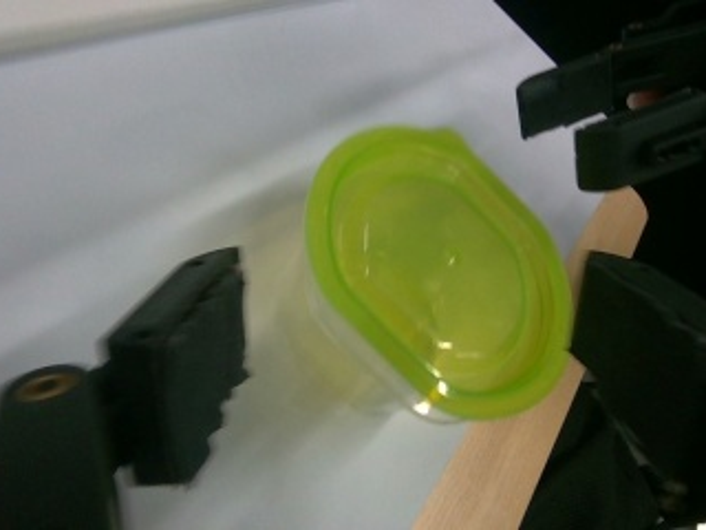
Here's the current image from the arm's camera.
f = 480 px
**Question:** Say the depth of the yellow-green lid at <435, 270>.
**Answer:** About 15.2 cm.

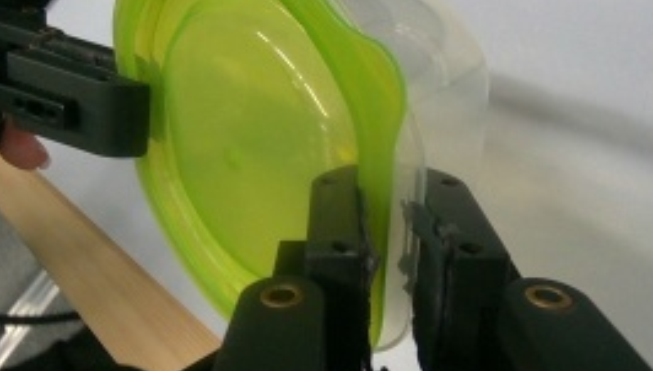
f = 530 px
**Question:** Say the depth of the lid at <241, 101>.
**Answer:** About 13.9 cm.

